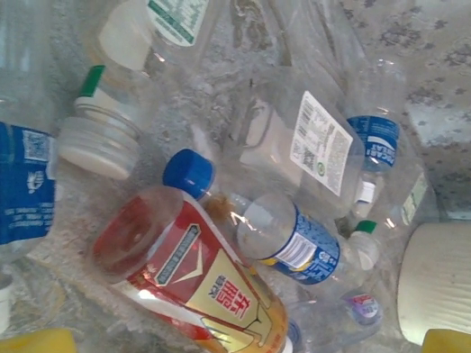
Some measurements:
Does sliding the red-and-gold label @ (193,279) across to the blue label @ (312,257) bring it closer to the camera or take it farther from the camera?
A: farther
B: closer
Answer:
A
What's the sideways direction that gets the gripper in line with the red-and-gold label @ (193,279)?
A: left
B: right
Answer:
A
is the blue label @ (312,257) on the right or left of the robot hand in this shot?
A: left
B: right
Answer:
B
